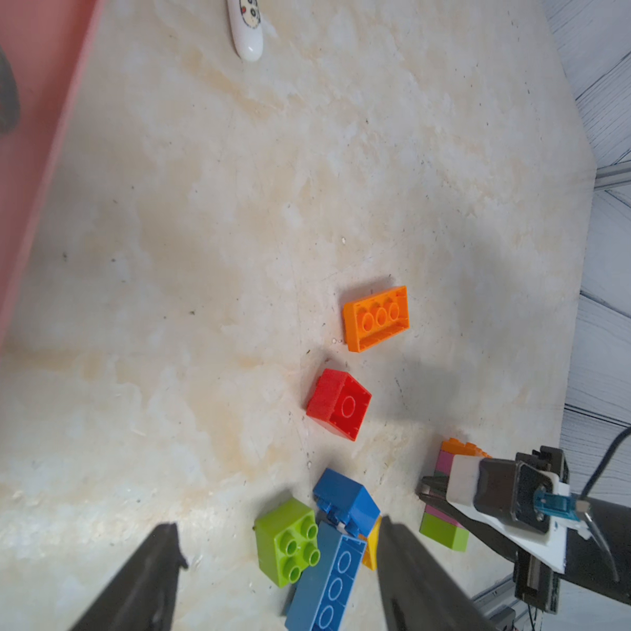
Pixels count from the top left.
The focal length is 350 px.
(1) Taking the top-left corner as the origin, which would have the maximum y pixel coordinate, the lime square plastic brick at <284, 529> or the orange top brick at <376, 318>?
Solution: The lime square plastic brick
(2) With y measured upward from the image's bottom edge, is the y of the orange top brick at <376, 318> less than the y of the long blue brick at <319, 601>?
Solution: No
